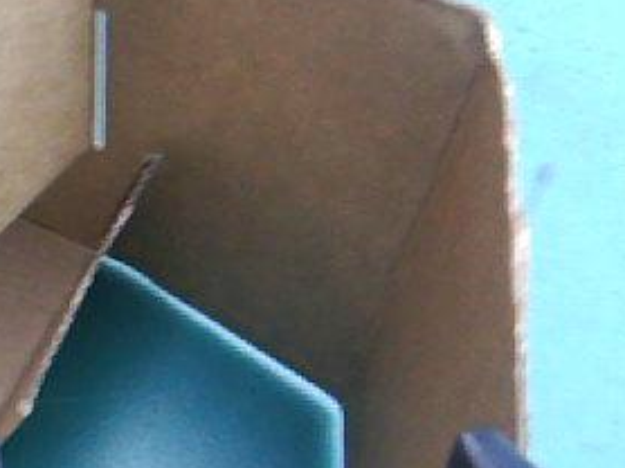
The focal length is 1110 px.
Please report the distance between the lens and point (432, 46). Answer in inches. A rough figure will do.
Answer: 10in
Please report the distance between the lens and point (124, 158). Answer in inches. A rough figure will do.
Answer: 13in
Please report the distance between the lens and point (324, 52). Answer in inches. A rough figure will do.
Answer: 11in
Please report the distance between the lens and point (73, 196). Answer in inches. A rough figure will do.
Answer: 15in
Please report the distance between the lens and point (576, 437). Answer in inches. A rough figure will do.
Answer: 15in
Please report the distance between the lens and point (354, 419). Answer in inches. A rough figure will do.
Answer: 14in
